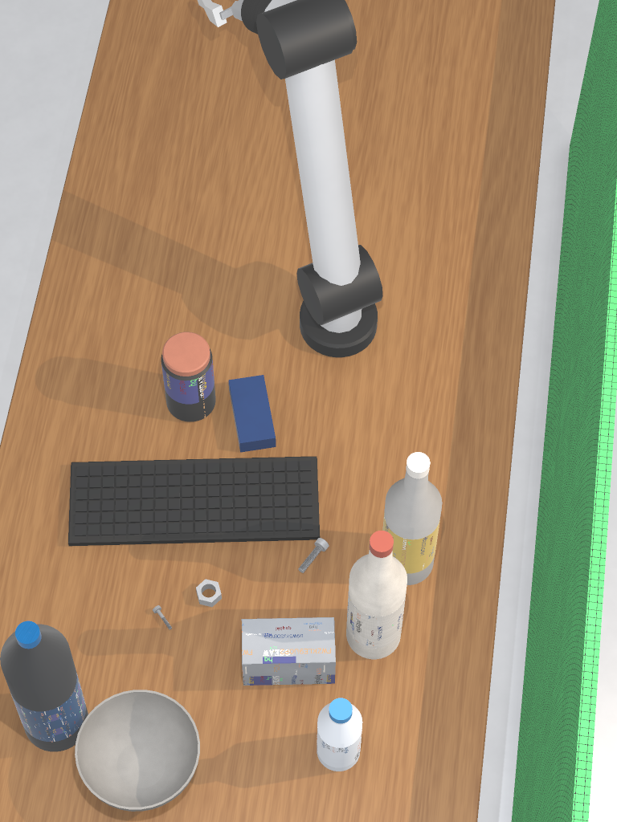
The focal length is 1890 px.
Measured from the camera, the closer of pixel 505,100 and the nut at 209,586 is the nut at 209,586.
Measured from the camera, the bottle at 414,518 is 2.49 m away.
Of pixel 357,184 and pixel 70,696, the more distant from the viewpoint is pixel 357,184.
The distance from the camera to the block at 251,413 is 2.76 m.
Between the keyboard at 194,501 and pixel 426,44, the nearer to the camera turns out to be the keyboard at 194,501.
